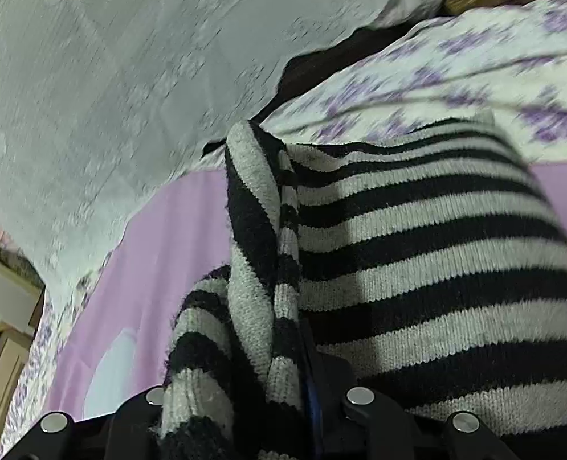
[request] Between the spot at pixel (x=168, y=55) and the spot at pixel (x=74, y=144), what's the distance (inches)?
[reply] 11.8
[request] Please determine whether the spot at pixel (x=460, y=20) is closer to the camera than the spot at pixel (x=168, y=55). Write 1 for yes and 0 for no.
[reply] 1
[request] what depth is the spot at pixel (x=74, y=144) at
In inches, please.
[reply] 24.7
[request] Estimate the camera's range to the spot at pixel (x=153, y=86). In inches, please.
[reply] 21.4
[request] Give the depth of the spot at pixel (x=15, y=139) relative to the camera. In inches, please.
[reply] 24.0
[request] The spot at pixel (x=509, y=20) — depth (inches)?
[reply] 10.0
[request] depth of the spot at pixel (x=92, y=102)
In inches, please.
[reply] 22.0
